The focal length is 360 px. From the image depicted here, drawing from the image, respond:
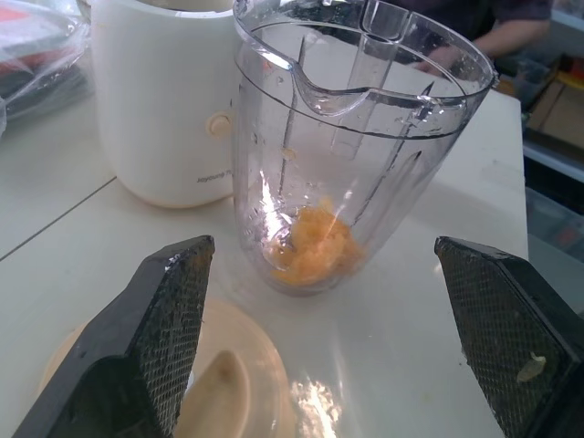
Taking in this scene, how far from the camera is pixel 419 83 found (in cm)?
21.7

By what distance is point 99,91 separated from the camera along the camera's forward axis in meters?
0.276

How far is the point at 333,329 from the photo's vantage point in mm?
266

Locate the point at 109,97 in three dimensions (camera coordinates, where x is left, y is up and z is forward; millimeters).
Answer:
(134, 91, 264)

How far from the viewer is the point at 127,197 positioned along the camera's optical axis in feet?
1.039

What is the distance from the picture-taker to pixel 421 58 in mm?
212

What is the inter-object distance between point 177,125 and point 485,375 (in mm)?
238

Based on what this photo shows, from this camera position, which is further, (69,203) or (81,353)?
(69,203)

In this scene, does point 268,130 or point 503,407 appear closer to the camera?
point 503,407

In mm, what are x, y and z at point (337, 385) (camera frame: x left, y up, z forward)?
(-31, -110, 237)

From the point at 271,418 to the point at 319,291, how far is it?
0.098m

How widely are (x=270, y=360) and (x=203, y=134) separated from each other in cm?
16.4

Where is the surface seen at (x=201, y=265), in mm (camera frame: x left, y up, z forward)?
(23, -12, 93)

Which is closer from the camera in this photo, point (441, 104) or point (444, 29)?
point (441, 104)

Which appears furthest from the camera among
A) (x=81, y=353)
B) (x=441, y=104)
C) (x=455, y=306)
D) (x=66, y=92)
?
(x=66, y=92)

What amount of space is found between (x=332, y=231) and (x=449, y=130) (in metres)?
0.087

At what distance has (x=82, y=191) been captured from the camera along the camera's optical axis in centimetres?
31.5

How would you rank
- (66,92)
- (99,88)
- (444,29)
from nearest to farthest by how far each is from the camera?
(444,29) → (99,88) → (66,92)

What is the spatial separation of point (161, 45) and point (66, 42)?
0.197 m

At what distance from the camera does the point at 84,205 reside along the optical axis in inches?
11.96

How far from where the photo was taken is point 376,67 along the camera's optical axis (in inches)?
8.95

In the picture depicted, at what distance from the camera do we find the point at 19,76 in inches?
12.47

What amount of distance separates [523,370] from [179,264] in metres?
0.070
